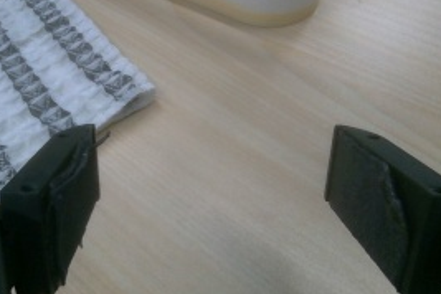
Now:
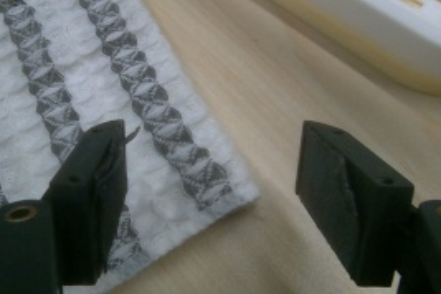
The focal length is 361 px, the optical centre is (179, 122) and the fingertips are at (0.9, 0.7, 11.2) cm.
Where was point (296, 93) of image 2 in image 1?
[180, 38]
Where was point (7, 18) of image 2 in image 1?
out of view
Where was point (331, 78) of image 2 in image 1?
[203, 28]
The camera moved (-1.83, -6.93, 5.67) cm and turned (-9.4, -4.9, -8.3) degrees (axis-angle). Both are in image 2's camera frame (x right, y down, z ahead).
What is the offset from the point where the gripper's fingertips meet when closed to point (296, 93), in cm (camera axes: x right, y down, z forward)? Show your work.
Same point in image 1: (180, 38)
Lens distortion: small
Corrected for the turn = (180, 38) rotated by (9.4, 4.9, 8.3) degrees = (229, -25)
Parallax in y = -25 - 93 = -118 px
Pixels from centre = -25 - 122 = -147 px
Depth = (focal length × move down - pixels from centre × move ahead) / parallax = (361 × (-6.93) - (-147) × 5.67) / (-118) = (-2501.73 - (-833.49)) / (-118) = -1668.24 / (-118) = 14.1 cm
Right of the camera = (x - centre x) × depth / focal length = (296 - 179) × 14.1 / 361 = 4.6 cm
Down from the camera = (y - centre y) × depth / focal length = (93 - 122) × 14.1 / 361 = -1.1 cm
Offset = (right, down, depth) - fingertips = (4.6, -1.1, 14.1) - (0.9, 0.7, 11.2) = (3.7, -1.8, 2.9) cm
Between the fingers? no
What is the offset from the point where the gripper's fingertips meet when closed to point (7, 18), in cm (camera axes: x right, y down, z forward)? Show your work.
Same point in image 1: out of view, so can't triangulate
Depth by eye ≈ 16.2 cm
Right of the camera = (x - centre x) × depth / focal length = (7 - 179) × 16.2 / 361 = -7.7 cm
Down from the camera = (y - centre y) × depth / focal length = (18 - 122) × 16.2 / 361 = -4.7 cm
Offset = (right, down, depth) - fingertips = (-7.7, -4.7, 16.2) - (0.9, 0.7, 11.2) = (-8.6, -5.4, 5.0) cm
Between the fingers? no
